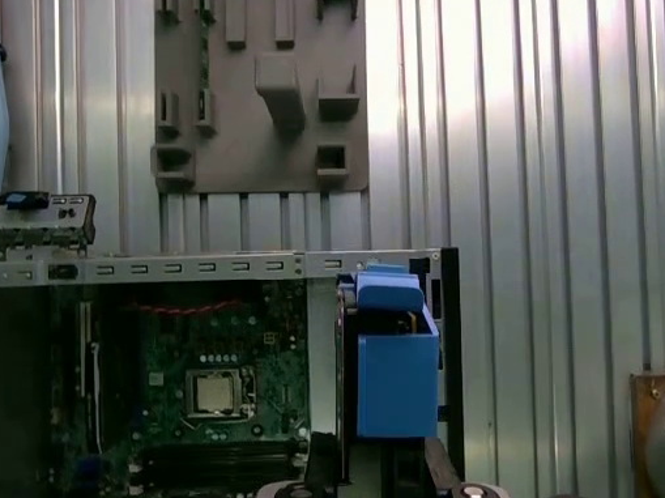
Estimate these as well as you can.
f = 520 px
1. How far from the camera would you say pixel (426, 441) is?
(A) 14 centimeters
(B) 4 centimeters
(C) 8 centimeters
A
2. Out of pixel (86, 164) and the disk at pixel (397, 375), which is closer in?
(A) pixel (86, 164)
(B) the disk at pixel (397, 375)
B
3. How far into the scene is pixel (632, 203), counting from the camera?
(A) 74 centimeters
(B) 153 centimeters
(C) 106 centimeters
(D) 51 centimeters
D
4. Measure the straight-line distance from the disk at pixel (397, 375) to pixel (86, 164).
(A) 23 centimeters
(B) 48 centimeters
B
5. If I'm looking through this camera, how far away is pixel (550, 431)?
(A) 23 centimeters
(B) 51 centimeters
B
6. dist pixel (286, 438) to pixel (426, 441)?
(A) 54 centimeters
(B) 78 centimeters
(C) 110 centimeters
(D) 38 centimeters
D
